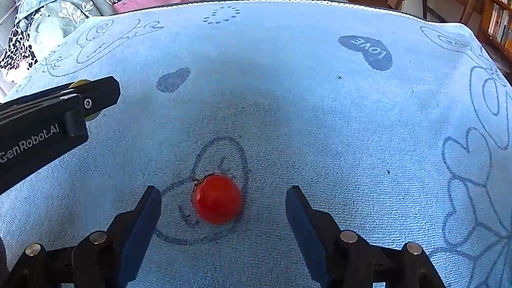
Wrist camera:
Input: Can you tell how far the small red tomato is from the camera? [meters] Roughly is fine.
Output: 0.12
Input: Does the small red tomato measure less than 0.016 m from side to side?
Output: nope
